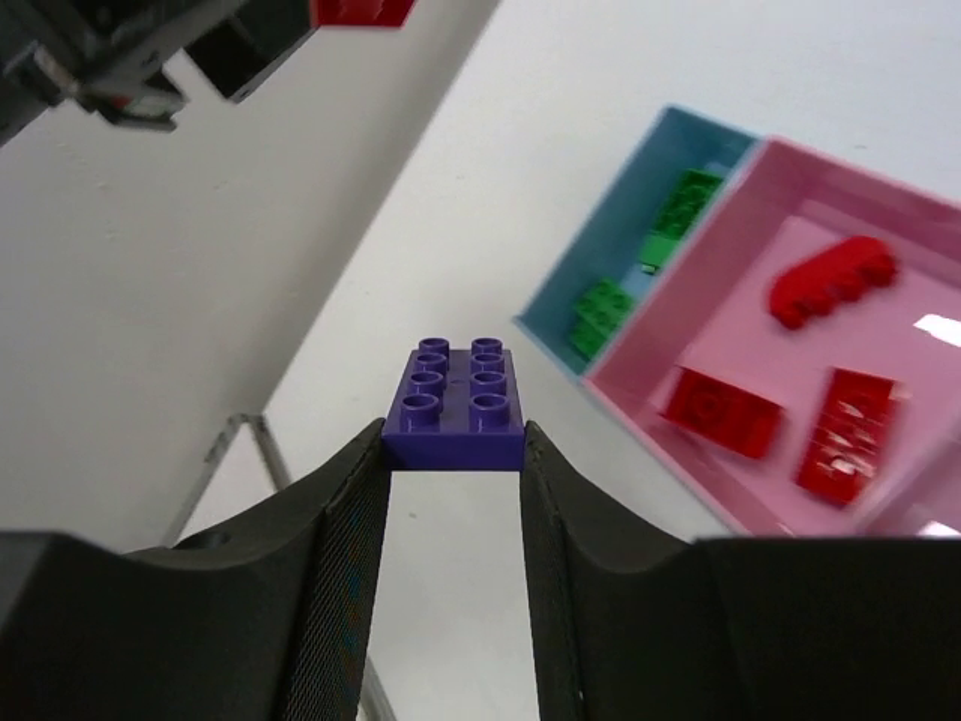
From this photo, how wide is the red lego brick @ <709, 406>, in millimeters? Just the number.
31
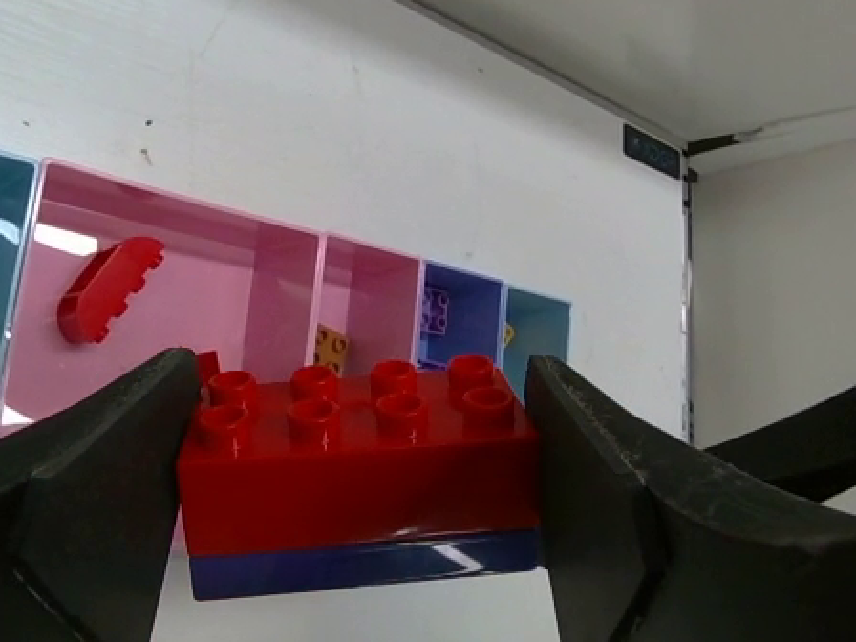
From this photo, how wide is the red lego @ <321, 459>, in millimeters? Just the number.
32
